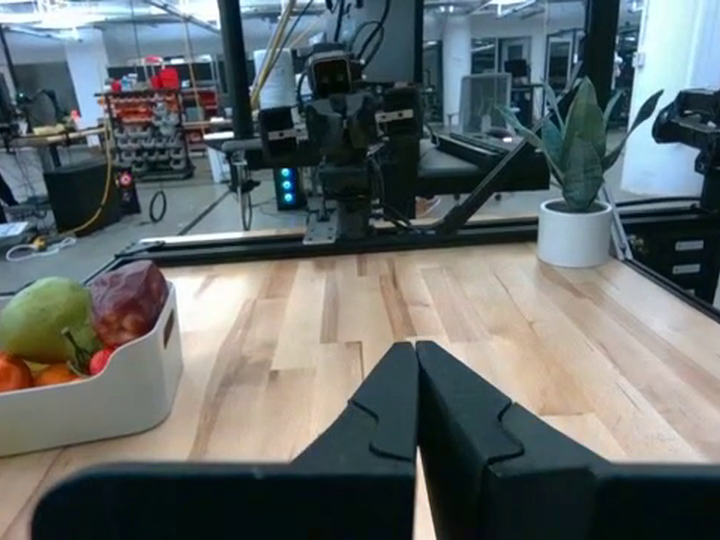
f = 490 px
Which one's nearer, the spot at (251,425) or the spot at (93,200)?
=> the spot at (251,425)
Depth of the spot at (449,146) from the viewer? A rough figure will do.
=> 115 cm
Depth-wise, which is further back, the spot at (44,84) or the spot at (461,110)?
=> the spot at (44,84)
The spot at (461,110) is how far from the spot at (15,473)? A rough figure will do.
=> 358 cm
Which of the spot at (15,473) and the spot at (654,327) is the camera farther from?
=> the spot at (654,327)
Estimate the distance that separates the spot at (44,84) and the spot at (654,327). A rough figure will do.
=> 500 cm
